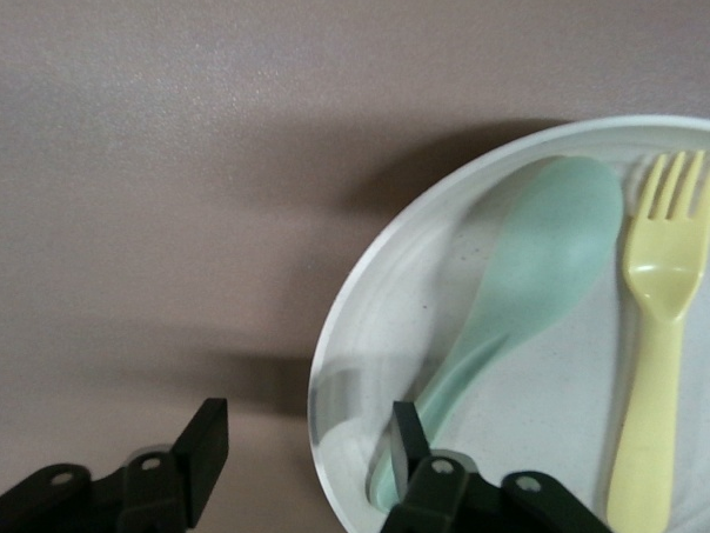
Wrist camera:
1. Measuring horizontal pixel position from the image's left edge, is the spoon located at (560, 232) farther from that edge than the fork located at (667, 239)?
no
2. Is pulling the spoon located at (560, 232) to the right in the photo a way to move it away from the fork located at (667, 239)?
no
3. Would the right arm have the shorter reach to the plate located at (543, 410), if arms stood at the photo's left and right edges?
yes
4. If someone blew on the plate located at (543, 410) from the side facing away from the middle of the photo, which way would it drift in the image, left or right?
left
